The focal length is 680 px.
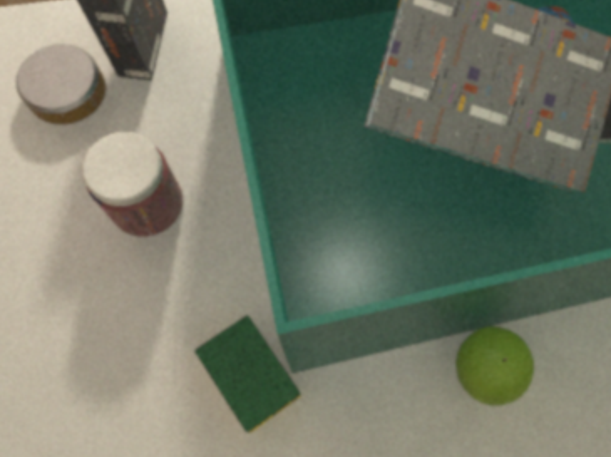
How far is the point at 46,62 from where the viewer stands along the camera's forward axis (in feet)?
2.471

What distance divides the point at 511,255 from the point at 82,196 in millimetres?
456

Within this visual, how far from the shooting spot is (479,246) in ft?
2.315

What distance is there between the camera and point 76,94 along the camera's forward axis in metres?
0.740

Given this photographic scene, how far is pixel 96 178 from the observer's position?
0.636 metres

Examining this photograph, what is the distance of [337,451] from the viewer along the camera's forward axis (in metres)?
0.648

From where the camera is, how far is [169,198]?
2.227 feet

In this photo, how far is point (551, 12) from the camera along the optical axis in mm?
712

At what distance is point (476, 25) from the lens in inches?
24.32

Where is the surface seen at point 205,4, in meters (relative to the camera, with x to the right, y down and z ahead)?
(-0.118, -0.267, 0.816)

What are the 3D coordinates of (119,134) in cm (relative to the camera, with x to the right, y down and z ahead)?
(-17.1, -8.8, 65.0)

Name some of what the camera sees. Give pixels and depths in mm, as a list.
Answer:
- sponge (248,374): 651 mm
- jar (133,183): 633 mm
- book (494,81): 623 mm
